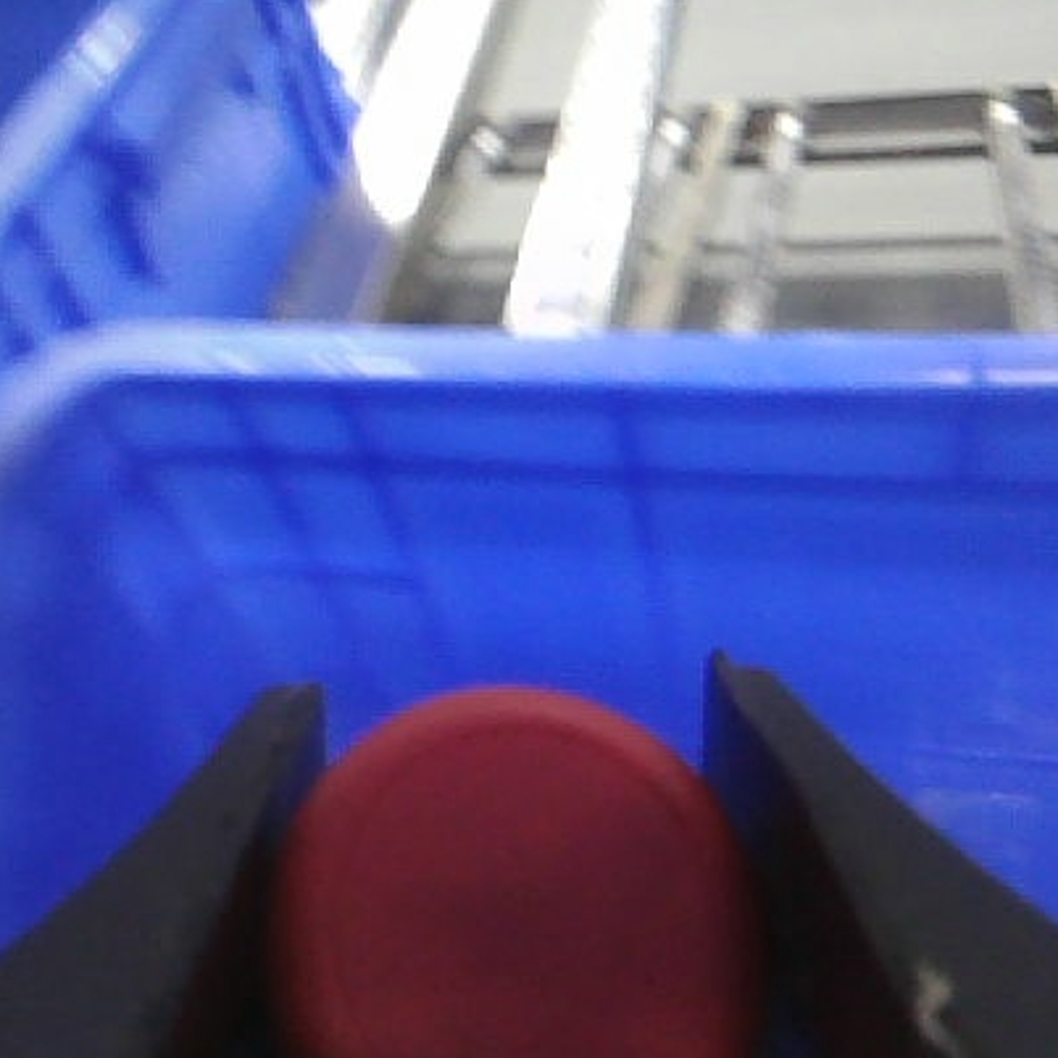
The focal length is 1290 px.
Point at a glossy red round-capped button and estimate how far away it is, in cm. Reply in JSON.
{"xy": [517, 890], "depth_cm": 9.3}
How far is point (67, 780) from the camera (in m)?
0.315
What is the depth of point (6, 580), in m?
0.293
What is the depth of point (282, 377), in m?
0.297
